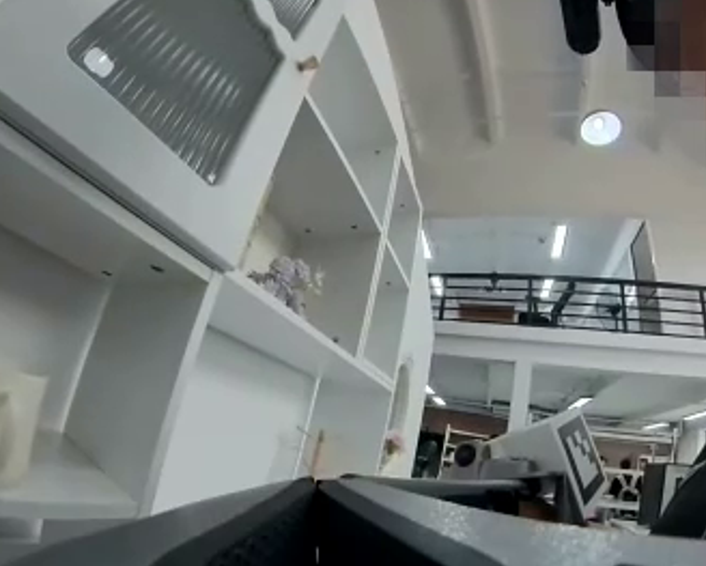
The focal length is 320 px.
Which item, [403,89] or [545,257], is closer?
[403,89]

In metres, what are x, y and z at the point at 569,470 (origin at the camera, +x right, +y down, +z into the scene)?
(0.133, 0.106, 0.160)

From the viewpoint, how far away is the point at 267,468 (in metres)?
0.754

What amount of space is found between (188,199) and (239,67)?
187mm

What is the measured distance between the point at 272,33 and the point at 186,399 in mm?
620

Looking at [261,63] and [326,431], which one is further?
[326,431]

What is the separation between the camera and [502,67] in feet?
13.732

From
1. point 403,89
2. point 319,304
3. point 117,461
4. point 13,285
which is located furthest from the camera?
point 403,89

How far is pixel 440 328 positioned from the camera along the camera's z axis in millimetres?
4463

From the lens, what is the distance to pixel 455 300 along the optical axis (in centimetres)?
511.1

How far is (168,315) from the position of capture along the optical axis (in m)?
0.308

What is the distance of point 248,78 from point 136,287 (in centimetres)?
29.2

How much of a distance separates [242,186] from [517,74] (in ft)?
17.883

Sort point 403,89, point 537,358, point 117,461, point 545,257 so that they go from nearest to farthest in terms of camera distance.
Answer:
point 117,461
point 537,358
point 403,89
point 545,257

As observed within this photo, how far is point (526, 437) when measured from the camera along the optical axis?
0.191m

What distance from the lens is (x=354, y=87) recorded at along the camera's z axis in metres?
0.752

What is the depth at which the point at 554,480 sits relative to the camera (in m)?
0.157

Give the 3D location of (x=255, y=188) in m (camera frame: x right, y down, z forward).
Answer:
(-0.107, -0.108, 0.348)

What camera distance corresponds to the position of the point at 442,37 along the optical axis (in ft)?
13.291

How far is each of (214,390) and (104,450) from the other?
1.152 ft

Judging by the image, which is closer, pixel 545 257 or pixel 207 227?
pixel 207 227

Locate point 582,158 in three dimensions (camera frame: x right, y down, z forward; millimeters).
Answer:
(3747, -2093, 4780)

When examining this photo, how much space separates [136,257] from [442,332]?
14.558ft
